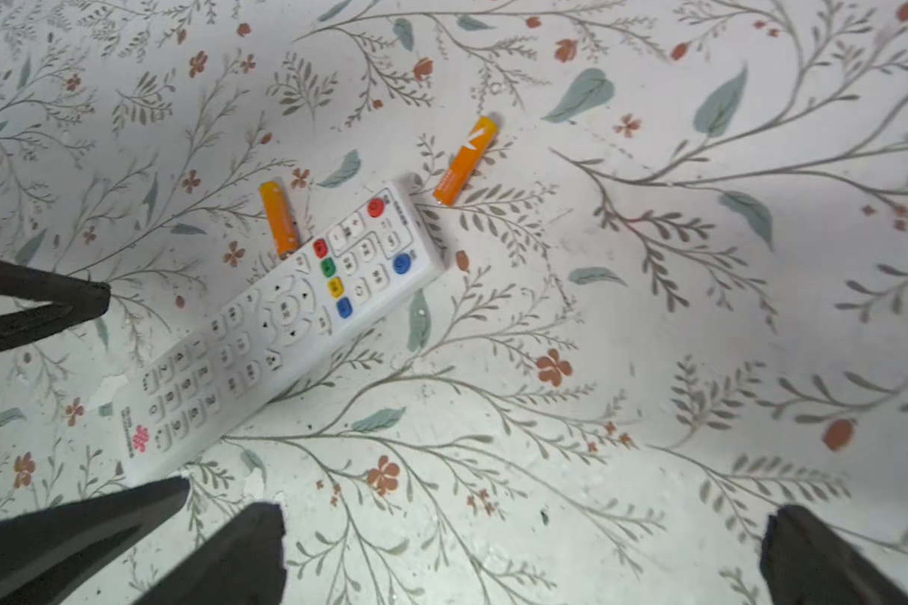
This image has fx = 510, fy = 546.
Ranked by vertical place in the image, with rank 1 nearest the top edge, which of the remote or the orange tag at (485, 129) has the lower-numbered rank?
The orange tag
In a top-to-bottom list of what's in the photo, would the remote be placed after the orange tag at (485, 129)?
Yes
